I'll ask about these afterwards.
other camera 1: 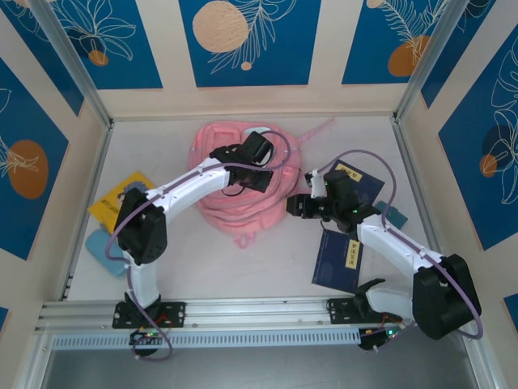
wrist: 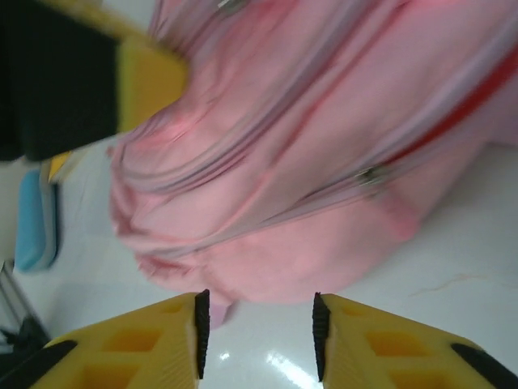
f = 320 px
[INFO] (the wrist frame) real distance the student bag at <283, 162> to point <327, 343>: 7.2 cm
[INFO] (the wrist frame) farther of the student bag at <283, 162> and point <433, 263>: Point <433, 263>
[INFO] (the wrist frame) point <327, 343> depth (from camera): 8.2 cm
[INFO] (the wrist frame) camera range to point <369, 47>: 11.8 cm
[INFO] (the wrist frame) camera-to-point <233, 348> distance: 24.6 cm
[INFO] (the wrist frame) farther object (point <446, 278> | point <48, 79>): Point <446, 278>
